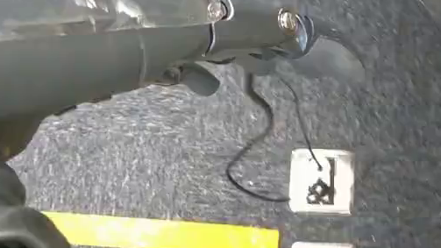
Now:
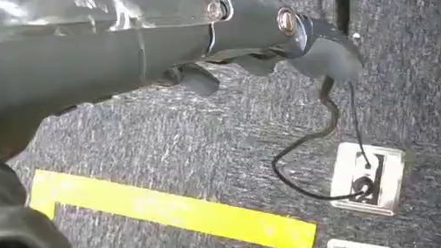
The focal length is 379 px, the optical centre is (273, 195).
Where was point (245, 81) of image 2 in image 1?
[196, 101]
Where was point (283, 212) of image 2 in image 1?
[246, 222]
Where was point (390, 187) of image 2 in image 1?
[344, 186]
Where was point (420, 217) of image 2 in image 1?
[375, 212]
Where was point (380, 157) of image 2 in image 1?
[331, 159]
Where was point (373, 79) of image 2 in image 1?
[316, 88]
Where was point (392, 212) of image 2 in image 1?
[348, 210]
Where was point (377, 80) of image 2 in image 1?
[320, 89]
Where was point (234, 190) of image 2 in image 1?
[196, 207]
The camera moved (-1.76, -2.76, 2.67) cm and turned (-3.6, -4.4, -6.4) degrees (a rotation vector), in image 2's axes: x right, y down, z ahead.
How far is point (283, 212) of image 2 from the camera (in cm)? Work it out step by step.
In image 1: (246, 222)
Lens distortion: small
Without the rotation = (246, 222) rotated by (3.6, 4.4, 6.4) degrees = (274, 197)
Disparity in y = 197 - 212 = -15 px
Pixels from centre = 197 - 195 = 2 px
Depth = (focal length * move down - pixels from centre * move ahead) / disparity = (379 * (-2.76) - 2 * 2.67) / (-15) = (-1046.04 - 5.34) / (-15) = -1051.38 / (-15) = 70.1 cm
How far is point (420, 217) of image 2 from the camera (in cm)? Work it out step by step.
In image 1: (375, 212)
Lens distortion: small
Without the rotation = (375, 212) rotated by (3.6, 4.4, 6.4) degrees = (405, 201)
Disparity in y = 201 - 217 = -16 px
Pixels from centre = 201 - 195 = 6 px
Depth = (focal length * move down - pixels from centre * move ahead) / disparity = (379 * (-2.76) - 6 * 2.67) / (-16) = (-1046.04 - 16.02) / (-16) = -1062.06 / (-16) = 66.4 cm
